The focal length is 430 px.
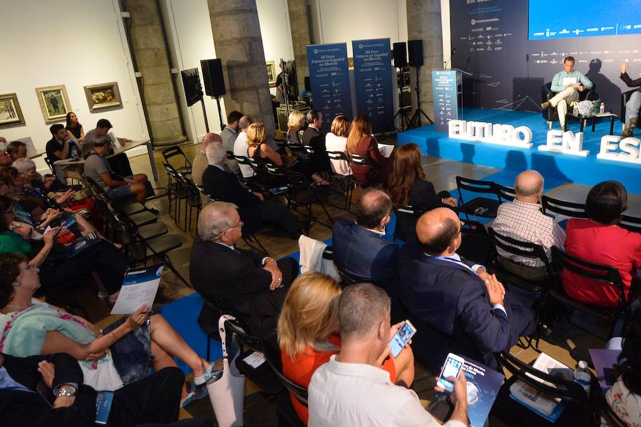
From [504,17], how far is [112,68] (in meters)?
9.61

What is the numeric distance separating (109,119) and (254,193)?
7.31 metres

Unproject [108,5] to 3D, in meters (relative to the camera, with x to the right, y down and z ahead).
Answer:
(-4.96, -4.97, 10.60)

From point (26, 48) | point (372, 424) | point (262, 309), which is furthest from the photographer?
point (26, 48)

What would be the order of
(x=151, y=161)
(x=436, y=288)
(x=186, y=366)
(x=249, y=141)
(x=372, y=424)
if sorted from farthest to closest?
(x=151, y=161), (x=249, y=141), (x=186, y=366), (x=436, y=288), (x=372, y=424)

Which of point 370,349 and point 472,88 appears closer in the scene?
point 370,349

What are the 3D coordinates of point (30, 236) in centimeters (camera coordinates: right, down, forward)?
(-264, 20, 427)

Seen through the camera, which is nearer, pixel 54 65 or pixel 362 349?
pixel 362 349

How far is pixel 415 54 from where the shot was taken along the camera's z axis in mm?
9571

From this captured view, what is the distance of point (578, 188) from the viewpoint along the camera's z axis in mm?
5874

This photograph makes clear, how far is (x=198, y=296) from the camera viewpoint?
4439 mm

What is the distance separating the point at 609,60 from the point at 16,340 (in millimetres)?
10177

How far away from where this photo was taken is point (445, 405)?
175 centimetres

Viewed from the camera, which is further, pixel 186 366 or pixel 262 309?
pixel 186 366

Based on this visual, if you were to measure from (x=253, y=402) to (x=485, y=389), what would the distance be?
179 centimetres

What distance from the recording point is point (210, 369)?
106 inches

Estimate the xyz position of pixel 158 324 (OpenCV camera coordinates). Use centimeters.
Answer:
(-104, 72, 299)

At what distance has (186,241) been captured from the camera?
5815 mm

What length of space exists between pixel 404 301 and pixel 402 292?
0.06 m

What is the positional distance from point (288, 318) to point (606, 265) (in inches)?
75.4

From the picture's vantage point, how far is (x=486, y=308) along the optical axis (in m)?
2.12

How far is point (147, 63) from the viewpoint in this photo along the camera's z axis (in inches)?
446

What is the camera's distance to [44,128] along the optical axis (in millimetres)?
10426
